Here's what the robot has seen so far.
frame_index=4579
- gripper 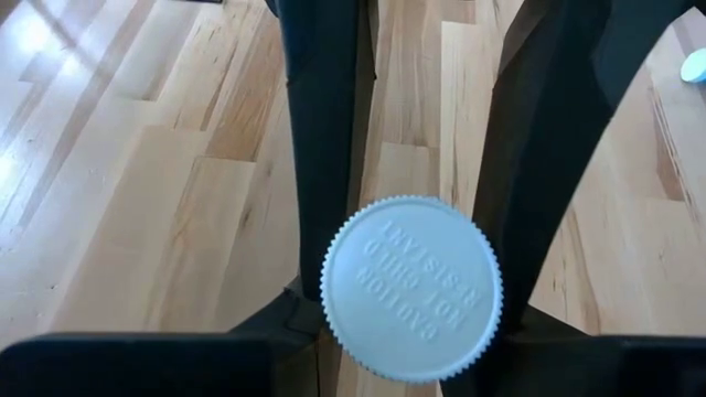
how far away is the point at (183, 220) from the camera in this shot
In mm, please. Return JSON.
{"answer_mm": 235}
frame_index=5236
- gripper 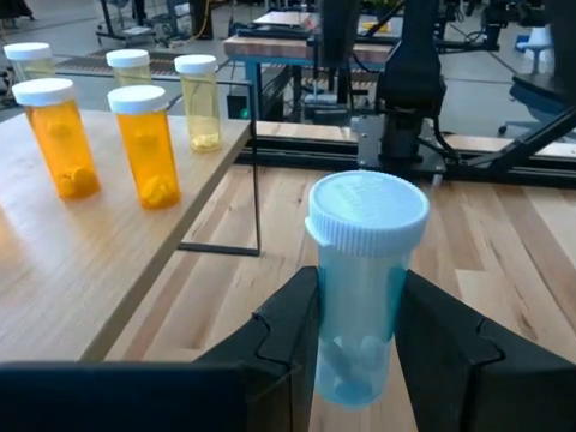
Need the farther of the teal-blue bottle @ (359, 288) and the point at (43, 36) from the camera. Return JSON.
{"answer": "point at (43, 36)"}
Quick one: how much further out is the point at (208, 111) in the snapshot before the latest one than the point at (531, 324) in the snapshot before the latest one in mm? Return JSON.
{"answer_mm": 212}
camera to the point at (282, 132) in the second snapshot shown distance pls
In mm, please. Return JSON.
{"answer_mm": 694}
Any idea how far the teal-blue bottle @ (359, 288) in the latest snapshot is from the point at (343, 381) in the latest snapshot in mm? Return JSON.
{"answer_mm": 32}
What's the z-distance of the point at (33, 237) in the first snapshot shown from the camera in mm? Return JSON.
{"answer_mm": 226}
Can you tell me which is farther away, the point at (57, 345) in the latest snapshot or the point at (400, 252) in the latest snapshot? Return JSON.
{"answer": "point at (57, 345) in the latest snapshot"}
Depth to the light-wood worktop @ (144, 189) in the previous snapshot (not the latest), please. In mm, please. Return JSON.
{"answer_mm": 244}
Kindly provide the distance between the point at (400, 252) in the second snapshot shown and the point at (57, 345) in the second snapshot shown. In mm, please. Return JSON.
{"answer_mm": 132}
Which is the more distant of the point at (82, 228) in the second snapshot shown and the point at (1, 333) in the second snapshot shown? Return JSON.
{"answer": "point at (82, 228) in the second snapshot shown"}
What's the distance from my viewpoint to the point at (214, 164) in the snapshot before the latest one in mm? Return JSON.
{"answer_mm": 254}
